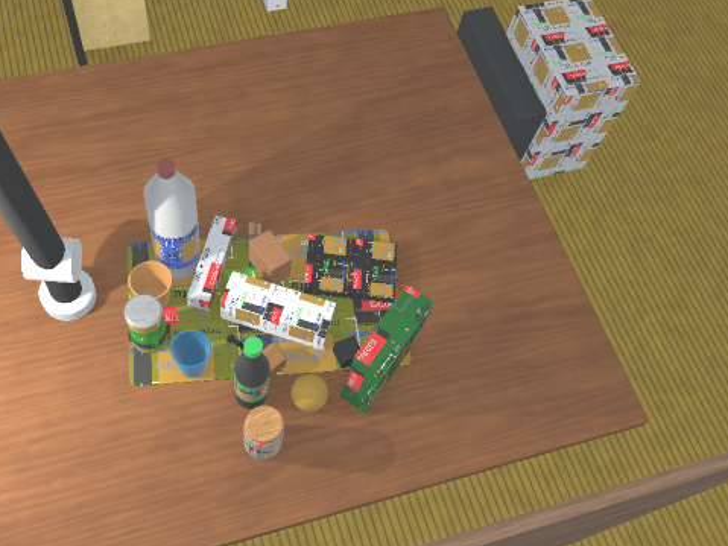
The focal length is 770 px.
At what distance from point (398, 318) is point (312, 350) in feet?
0.778

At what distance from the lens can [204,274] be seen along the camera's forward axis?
1455mm

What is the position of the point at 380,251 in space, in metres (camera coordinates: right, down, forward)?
(0.032, -0.041, 1.555)

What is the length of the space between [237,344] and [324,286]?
0.670 feet

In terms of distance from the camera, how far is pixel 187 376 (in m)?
1.389

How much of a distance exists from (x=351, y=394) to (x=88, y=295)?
0.524m

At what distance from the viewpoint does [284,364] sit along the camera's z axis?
142.1cm

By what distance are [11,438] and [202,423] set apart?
33.5cm

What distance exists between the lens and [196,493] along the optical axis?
130.3 centimetres

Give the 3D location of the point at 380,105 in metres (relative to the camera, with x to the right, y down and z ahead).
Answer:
(0.036, -0.376, 1.768)

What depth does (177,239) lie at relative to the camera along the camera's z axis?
1359 millimetres

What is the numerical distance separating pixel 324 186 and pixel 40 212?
2.169ft

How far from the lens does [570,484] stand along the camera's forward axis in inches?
90.60

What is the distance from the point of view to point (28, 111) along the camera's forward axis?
1.625 meters

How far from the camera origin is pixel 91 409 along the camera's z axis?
134.3 centimetres

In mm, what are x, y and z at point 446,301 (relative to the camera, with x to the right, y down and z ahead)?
(162, 59, 1555)

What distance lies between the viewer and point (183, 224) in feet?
4.350
